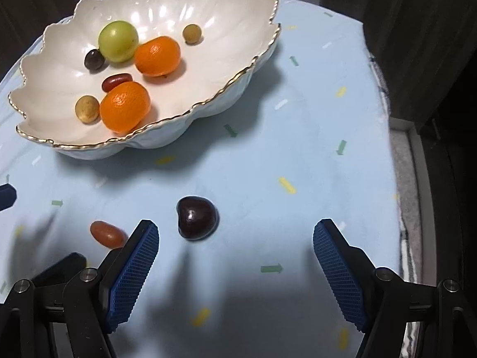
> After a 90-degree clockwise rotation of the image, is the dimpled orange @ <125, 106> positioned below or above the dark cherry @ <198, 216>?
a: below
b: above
b
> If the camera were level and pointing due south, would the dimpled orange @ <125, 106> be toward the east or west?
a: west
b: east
b
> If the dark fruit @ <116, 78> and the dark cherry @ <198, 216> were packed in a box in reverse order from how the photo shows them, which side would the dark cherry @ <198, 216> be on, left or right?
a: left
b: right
a
